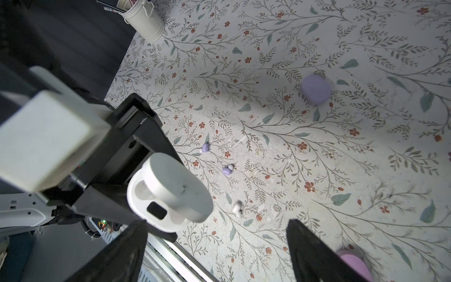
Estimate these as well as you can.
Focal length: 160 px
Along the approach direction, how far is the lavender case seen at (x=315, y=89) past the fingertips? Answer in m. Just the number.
0.260

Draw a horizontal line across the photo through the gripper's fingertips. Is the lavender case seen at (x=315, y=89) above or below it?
above

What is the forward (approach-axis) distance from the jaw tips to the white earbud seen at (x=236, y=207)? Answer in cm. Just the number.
17.7

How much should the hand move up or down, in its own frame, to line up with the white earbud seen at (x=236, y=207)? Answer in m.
down 0.184

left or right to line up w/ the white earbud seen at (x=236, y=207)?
right

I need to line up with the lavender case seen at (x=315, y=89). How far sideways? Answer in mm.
right 191

